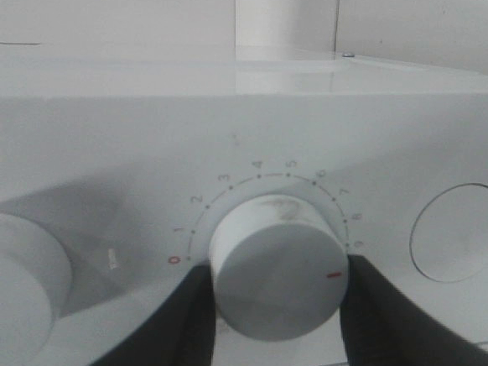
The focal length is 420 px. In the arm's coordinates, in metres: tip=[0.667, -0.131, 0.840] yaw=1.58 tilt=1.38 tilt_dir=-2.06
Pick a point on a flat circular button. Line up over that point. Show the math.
Flat circular button: at (458, 232)
Spot straight below the gripper: (286, 322)
Error right in the picture ≈ -0.002 m
Error up in the picture ≈ 0.025 m
Picture right, in the arm's axes = (cos(yaw), sin(yaw)) = (cos(1.58), sin(1.58)) = (-0.009, 1.000)
Picture up, in the arm's axes = (-sin(yaw), cos(yaw)) = (-1.000, -0.009)
Move = error right × picture right + error up × picture up = -0.002 × (-0.009, 1.000) + 0.025 × (-1.000, -0.009) = (-0.025, -0.002) m
Target = tip + move = (0.667, -0.131) + (-0.025, -0.002) = (0.642, -0.133) m
Length of the move = √((-0.025)² + (-0.002)²) = 0.025 m
Lined up before the move (within 0.02 m)? 0.025 ≥ 0.02, so no
